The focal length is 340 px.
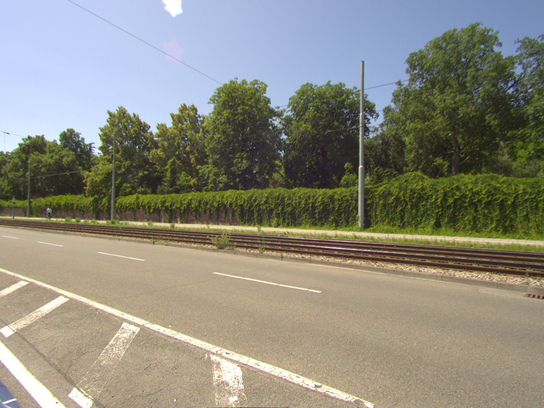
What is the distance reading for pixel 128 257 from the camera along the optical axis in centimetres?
1080

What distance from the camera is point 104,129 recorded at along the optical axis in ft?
152

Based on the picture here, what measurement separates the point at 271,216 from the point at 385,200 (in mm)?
8773

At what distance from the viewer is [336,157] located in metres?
32.3

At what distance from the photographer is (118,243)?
1523cm

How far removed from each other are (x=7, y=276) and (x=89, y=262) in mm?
2247

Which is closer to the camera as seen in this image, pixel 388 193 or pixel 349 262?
pixel 349 262

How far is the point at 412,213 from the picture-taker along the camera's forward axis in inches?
787

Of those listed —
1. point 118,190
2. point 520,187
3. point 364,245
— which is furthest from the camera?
point 118,190

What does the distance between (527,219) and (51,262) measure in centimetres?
1988

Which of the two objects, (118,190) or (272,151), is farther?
(118,190)

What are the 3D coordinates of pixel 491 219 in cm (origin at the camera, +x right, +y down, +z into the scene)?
(1097, 75, 1777)

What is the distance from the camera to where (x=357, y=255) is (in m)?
10.8

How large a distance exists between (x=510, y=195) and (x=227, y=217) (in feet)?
64.9

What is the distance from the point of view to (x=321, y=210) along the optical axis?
77.2 ft

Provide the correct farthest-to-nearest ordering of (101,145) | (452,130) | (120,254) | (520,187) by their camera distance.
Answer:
(101,145) → (452,130) → (520,187) → (120,254)

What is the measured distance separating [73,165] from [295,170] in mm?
49555

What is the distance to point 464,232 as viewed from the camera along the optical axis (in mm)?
18332

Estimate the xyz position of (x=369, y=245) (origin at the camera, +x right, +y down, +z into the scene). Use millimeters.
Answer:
(4273, 1805, 15295)

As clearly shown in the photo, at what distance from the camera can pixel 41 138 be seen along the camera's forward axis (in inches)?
2716

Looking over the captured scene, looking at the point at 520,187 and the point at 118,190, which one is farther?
the point at 118,190

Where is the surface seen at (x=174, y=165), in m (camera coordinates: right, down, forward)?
(-11.20, -4.26, 38.15)

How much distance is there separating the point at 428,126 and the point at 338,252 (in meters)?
15.5
